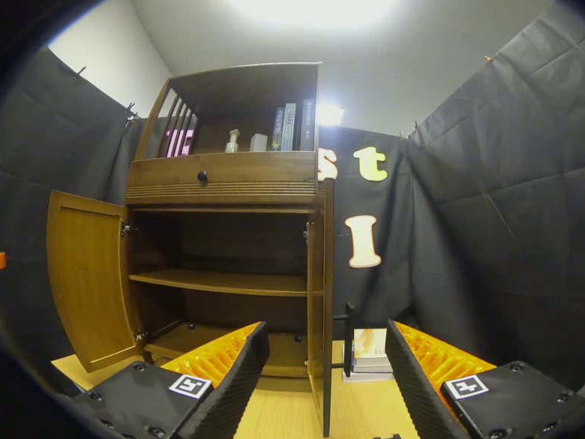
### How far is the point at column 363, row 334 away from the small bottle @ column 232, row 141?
Somewhere around 38.7 inches.

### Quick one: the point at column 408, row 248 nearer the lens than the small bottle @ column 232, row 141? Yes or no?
No

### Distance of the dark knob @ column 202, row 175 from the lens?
22.8 inches from the camera.

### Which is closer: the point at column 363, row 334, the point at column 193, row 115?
Going with the point at column 363, row 334.

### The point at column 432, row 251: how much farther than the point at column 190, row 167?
The point at column 432, row 251 is 16.2 inches farther back.

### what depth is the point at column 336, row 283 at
It's roughly 50.1 inches from the lens.

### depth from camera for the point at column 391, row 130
About 60.6 inches.

